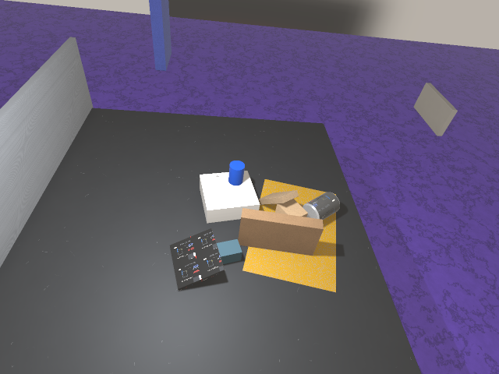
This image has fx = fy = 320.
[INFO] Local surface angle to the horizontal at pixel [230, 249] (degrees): 1 deg
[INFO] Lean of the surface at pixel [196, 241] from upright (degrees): 70 deg
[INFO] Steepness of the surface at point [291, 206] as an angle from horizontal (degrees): 0 deg
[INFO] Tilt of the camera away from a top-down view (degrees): 47 deg
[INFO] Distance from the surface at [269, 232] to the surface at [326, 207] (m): 0.233 m
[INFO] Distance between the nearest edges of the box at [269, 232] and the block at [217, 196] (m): 0.065 m
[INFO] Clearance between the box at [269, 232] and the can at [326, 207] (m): 0.075 m
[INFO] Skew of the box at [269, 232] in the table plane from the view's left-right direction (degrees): 5 deg
